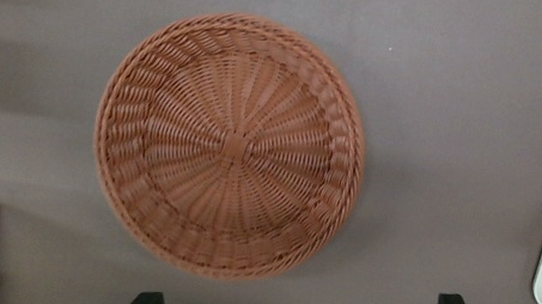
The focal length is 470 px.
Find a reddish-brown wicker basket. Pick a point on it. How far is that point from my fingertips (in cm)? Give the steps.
Where the fingertips would meet: pixel (305, 300), depth ~ 16.3 cm
Reddish-brown wicker basket: pixel (231, 143), depth ~ 54.4 cm
Ahead = object depth - fingertip depth = 54.4 - 16.3 = 38.1 cm
Right of the fingertips ~ -11.4 cm
Down from the fingertips ~ -6.3 cm
Straight-line distance = sqrt(ahead**2 + right**2 + down**2) = sqrt(38.1**2 + (-11.4)**2 + (-6.3)**2) = 40.3 cm
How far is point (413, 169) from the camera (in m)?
0.57
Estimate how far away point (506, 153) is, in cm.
56.4
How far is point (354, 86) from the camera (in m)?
0.55
